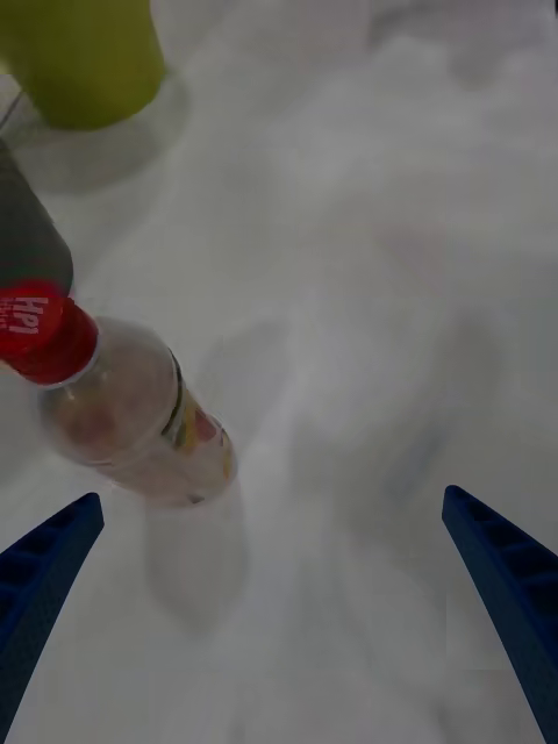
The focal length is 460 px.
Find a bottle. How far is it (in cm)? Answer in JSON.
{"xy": [124, 403], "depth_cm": 18.3}
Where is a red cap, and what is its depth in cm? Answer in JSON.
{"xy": [41, 334], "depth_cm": 14.5}
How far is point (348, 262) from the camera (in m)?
0.395
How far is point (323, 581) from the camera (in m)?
0.297
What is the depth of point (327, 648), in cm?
28.2
